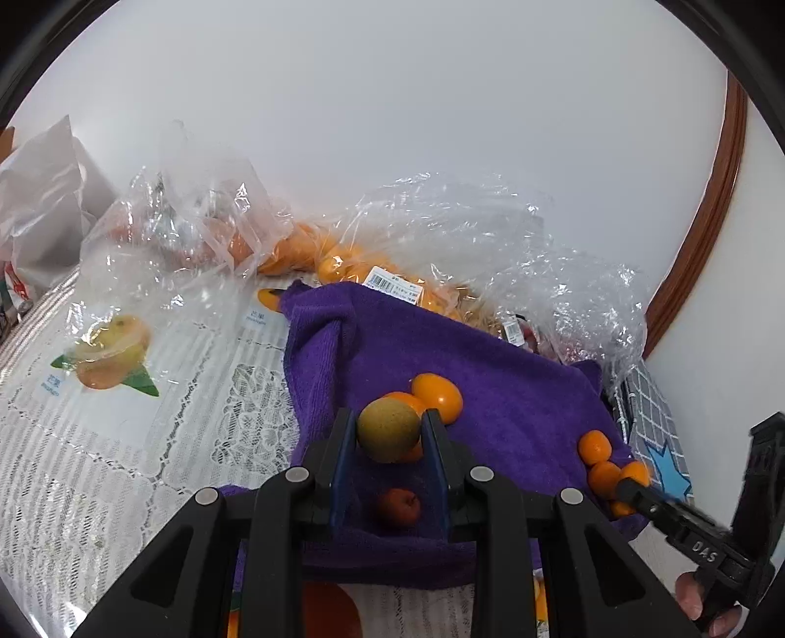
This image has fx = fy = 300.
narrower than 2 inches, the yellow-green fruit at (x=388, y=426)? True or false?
true
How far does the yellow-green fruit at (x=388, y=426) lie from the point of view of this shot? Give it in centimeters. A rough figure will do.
I'd say 11 centimeters.
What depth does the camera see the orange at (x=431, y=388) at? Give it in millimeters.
It's about 205 millimeters away.
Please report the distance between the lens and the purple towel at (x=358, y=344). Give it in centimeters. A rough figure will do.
The depth is 24 centimeters.
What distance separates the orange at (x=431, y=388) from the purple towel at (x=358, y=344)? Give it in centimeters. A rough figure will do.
About 7 centimeters.
